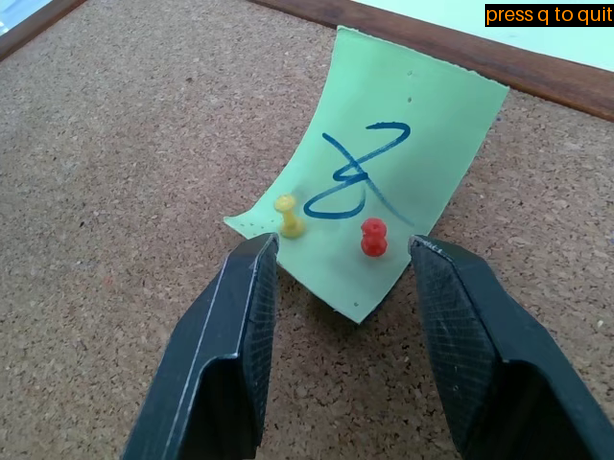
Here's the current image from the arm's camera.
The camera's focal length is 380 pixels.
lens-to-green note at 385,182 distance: 5 inches
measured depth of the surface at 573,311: 4 inches
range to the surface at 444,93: 5 inches
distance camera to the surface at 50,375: 4 inches
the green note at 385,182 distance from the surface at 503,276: 2 inches
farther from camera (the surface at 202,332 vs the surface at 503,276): the surface at 503,276
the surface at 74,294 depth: 5 inches
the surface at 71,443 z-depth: 4 inches
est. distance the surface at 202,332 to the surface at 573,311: 4 inches
